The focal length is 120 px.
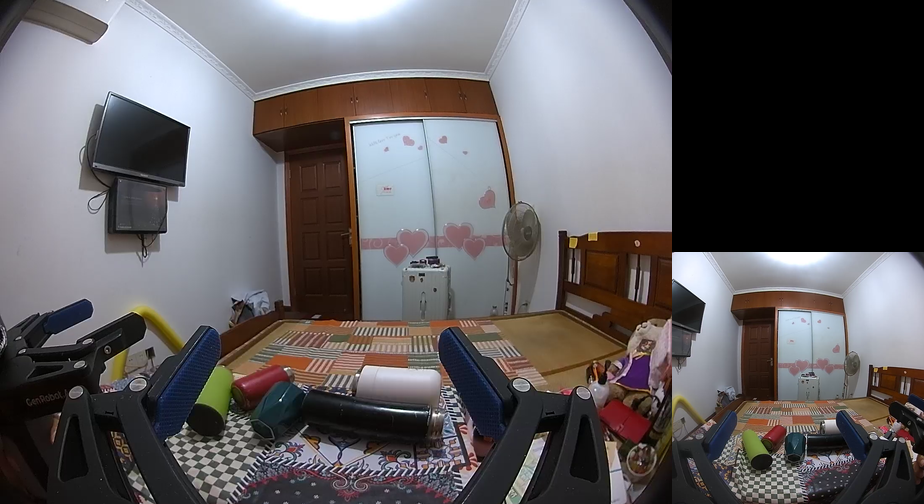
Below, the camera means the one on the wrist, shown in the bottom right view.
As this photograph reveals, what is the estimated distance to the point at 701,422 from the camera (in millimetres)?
1074

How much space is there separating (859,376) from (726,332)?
276.8cm

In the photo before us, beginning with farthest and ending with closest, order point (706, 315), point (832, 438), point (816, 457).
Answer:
point (706, 315), point (832, 438), point (816, 457)

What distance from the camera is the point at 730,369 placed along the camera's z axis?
2329 mm

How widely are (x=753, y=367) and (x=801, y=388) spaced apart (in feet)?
4.878

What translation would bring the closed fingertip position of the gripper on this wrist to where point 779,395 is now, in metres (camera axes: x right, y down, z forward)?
(-0.374, 0.328, 2.263)

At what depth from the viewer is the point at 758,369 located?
284.9cm

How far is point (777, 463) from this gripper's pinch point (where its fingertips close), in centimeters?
29.0

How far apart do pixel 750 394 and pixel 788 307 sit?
7.436 feet

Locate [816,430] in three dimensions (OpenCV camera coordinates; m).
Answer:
(0.150, 0.399, 0.846)

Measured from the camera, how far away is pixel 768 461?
0.271m

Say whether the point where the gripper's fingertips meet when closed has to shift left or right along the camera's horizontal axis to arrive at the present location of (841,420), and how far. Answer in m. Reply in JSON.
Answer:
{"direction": "right", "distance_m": 0.054}

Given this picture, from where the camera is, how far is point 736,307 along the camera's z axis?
6.626ft

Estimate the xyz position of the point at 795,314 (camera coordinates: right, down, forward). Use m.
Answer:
(-0.035, -1.329, 2.253)

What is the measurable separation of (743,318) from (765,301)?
0.846m

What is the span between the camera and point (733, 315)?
7.206 feet

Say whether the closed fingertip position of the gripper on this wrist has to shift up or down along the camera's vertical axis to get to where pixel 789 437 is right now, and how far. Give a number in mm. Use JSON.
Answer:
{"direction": "down", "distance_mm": 164}

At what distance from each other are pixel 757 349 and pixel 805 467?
9.496 feet

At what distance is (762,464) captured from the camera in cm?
25.9

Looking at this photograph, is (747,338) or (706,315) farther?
(747,338)

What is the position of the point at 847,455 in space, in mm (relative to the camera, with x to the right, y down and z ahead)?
(178, 266, 327)

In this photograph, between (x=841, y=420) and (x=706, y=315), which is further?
(x=706, y=315)

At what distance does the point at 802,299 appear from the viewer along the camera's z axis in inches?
86.13

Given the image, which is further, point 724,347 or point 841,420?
point 724,347

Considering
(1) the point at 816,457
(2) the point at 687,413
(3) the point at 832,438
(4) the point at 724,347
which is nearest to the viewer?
(1) the point at 816,457

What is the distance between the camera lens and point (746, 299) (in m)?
2.026

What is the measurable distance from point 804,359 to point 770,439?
2.117 m
